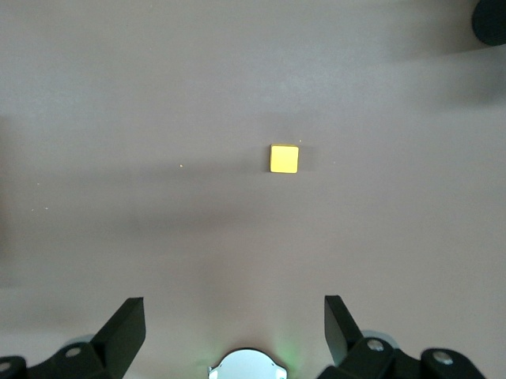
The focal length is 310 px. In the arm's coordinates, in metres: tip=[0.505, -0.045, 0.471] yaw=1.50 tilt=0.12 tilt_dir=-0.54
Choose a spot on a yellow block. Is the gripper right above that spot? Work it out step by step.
Yellow block: pixel (285, 158)
Going straight down, the gripper lands at: (259, 167)
Gap right in the image ≈ 0.049 m
Gap up in the image ≈ 0.025 m
Image right, in the arm's axes = (cos(yaw), sin(yaw)) = (cos(1.50), sin(1.50)) = (0.071, 0.997)
Image up, in the arm's axes = (-sin(yaw), cos(yaw)) = (-0.997, 0.071)
Move = gap right · image right + gap up · image up = 0.049 · (0.071, 0.997) + 0.025 · (-0.997, 0.071) = (-0.021, 0.051) m
Target = tip + move = (0.505, -0.045) + (-0.021, 0.051) = (0.484, 0.006) m
Length of the move = √((-0.021)² + 0.051²) = 0.055 m
Lined up (within 0.02 m)? 0.055 ≥ 0.02, so no
